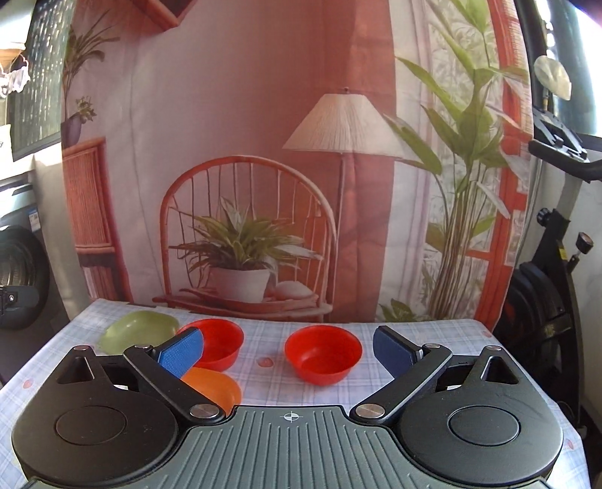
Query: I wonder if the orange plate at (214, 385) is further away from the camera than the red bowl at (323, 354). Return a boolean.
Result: False
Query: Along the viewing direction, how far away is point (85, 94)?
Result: Approx. 19.5 inches.
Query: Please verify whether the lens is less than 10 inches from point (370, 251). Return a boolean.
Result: False
